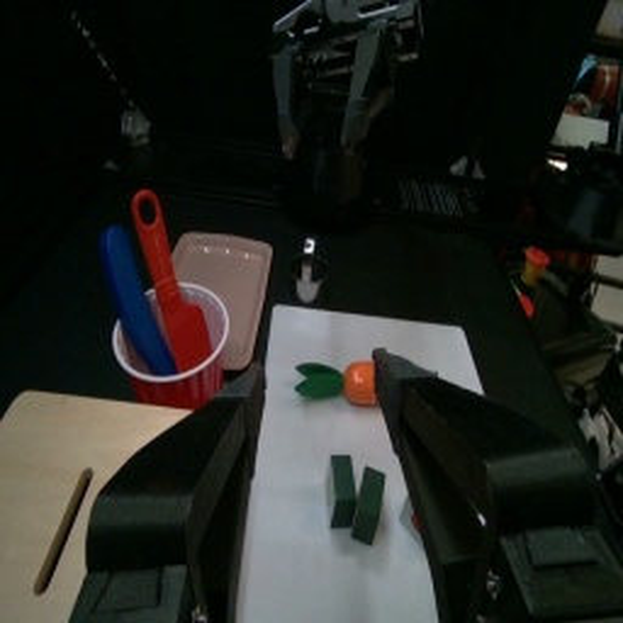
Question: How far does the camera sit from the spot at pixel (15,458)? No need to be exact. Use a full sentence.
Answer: The image puts the spot at pixel (15,458) at a depth of 248 millimetres.

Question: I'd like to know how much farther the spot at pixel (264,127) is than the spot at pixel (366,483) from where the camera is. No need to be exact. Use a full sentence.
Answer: The spot at pixel (264,127) is more remote from the camera than the spot at pixel (366,483) by 468 millimetres.

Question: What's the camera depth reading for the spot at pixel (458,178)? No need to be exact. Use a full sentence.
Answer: In this image, the depth of the spot at pixel (458,178) is roughly 835 millimetres.

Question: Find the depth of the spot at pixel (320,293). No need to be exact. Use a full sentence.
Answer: From where the picture was taken, the spot at pixel (320,293) is about 543 millimetres away.

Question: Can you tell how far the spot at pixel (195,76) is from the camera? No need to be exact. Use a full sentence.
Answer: By my estimate, the spot at pixel (195,76) is 755 millimetres from the camera.

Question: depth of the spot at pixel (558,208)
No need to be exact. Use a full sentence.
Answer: The spot at pixel (558,208) is at a depth of 753 millimetres.

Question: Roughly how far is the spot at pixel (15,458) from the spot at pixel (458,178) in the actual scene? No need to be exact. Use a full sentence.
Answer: distance from the spot at pixel (15,458) to the spot at pixel (458,178) is roughly 837 millimetres

